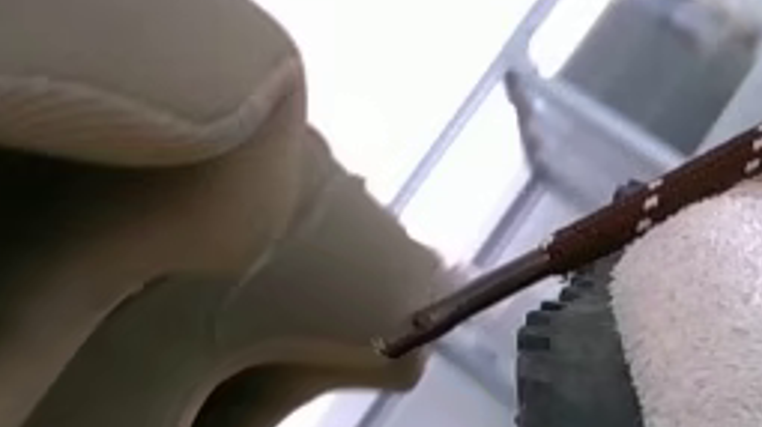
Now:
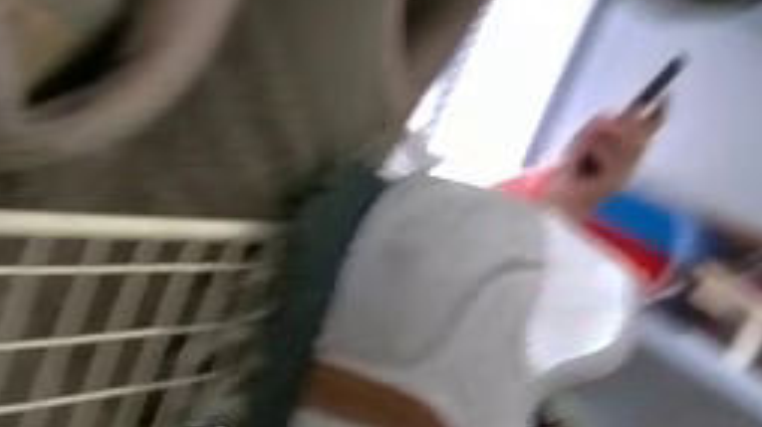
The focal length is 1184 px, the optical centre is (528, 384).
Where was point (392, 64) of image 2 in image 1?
out of view
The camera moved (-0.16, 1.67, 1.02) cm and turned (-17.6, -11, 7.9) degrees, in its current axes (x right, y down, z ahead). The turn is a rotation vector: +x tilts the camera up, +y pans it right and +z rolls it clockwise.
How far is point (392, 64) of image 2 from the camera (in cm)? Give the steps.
In image 1: out of view, so can't triangulate
Depth by eye: about 23.5 cm
